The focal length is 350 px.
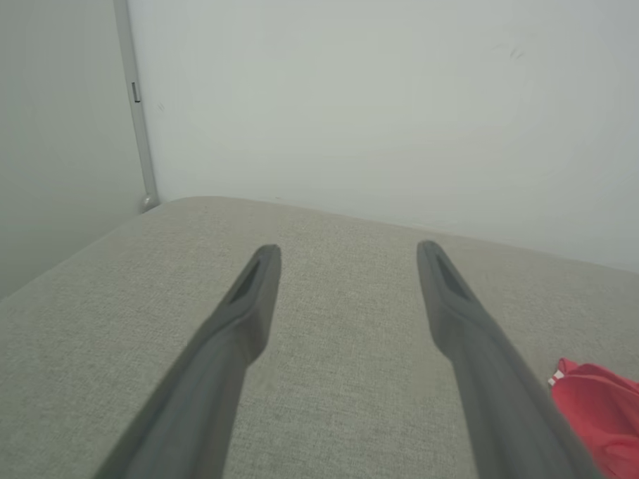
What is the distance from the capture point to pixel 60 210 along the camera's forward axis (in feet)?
2.00

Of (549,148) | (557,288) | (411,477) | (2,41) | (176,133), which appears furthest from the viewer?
(176,133)

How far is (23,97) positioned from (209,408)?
636 mm

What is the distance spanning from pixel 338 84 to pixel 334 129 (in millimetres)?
78

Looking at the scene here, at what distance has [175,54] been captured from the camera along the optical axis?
2.133ft

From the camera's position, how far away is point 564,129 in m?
0.52

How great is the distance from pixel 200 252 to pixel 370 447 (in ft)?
0.89

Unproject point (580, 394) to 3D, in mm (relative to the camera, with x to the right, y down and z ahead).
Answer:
(176, 106, 214)

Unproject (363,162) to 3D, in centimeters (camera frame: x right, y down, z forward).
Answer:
(8.3, -14.6, 64.7)

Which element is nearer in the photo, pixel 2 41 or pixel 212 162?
pixel 2 41

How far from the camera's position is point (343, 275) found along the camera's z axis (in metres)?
0.37

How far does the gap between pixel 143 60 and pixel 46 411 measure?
0.64 meters

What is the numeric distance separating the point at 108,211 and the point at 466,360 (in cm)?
77.6

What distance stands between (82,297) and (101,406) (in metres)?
0.13

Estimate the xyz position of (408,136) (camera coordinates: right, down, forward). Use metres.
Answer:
(0.158, -0.186, 0.600)

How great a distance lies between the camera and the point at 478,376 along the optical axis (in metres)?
0.06

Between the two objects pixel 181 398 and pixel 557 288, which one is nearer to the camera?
pixel 181 398

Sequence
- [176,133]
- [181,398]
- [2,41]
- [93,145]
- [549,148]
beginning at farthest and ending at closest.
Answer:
[176,133]
[93,145]
[549,148]
[2,41]
[181,398]

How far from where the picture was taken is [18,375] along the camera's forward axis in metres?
0.26

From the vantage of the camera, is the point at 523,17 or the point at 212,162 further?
the point at 212,162

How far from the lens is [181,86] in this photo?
2.230 feet

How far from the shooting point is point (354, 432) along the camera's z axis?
22.7cm

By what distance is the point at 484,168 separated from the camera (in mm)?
587
